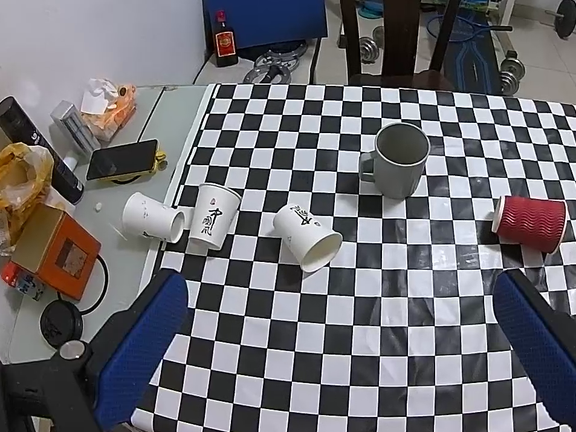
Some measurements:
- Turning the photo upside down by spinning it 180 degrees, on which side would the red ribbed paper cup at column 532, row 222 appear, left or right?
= left
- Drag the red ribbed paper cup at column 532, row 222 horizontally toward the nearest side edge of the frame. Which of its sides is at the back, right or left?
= left
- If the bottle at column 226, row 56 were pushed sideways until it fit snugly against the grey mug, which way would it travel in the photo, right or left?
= right
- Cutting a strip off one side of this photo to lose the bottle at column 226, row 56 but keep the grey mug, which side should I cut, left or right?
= left
